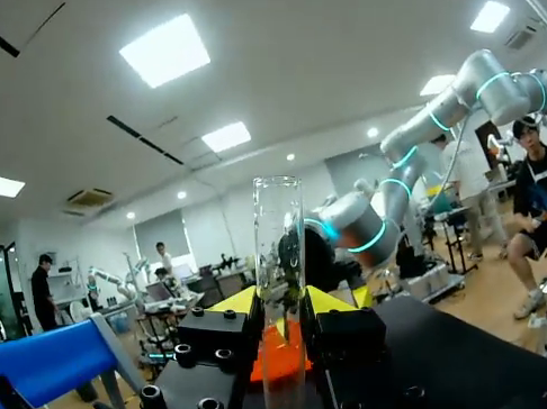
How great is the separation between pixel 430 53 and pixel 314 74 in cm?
173.8

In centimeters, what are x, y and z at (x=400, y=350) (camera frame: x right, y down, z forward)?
(25.8, 30.4, 37.6)

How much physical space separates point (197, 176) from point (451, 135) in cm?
662.2

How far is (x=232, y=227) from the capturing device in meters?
5.451

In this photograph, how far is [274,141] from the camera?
12.890 feet

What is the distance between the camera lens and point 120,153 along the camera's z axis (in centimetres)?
253.6

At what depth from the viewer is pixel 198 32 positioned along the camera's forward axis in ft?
4.585

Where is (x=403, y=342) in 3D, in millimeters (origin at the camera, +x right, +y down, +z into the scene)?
(278, 301, 399)

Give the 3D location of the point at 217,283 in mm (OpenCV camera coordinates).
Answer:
(-1003, 1427, 4059)

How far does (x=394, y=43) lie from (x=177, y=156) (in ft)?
10.706

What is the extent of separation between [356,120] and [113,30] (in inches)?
152.90

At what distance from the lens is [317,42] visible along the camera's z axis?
6.123 feet

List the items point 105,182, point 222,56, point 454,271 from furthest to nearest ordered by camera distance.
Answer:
point 105,182, point 454,271, point 222,56

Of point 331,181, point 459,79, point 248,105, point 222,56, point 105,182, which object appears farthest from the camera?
point 331,181

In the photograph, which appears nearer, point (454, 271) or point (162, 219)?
point (454, 271)

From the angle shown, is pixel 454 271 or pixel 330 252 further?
pixel 454 271

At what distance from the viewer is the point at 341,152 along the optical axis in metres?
5.383

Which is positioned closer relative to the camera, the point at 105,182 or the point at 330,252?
the point at 330,252

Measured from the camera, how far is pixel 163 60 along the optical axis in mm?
1456

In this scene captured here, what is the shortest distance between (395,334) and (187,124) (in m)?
2.809

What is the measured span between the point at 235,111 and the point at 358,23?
1728 mm

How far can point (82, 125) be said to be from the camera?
1.723m

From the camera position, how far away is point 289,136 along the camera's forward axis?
3.917 metres
